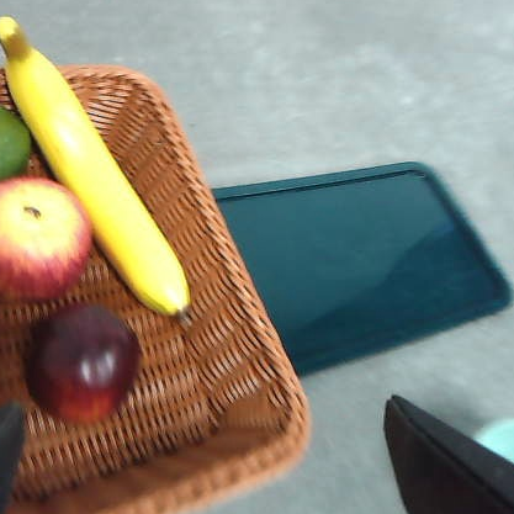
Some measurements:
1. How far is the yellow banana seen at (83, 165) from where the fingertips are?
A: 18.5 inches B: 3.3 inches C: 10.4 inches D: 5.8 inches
C
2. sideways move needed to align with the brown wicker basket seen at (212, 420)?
Right by 0.1 inches.
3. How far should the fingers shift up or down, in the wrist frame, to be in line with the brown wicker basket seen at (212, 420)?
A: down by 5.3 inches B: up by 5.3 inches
A
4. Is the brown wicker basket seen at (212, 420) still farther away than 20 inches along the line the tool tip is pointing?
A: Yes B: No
B
